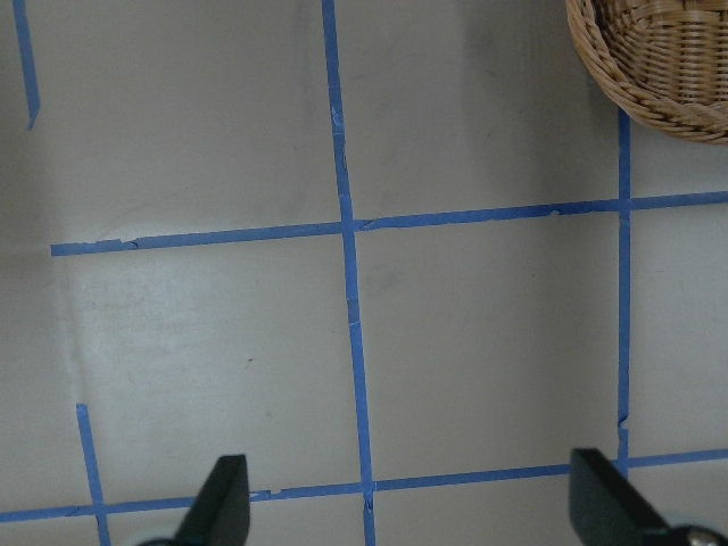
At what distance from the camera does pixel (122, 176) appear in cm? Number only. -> 43.2
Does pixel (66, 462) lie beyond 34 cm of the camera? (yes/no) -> Yes
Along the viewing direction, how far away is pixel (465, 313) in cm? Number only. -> 45.8
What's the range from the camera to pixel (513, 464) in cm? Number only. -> 48.2
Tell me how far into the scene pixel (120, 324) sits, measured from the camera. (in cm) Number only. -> 45.2
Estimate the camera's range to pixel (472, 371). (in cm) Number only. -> 46.6
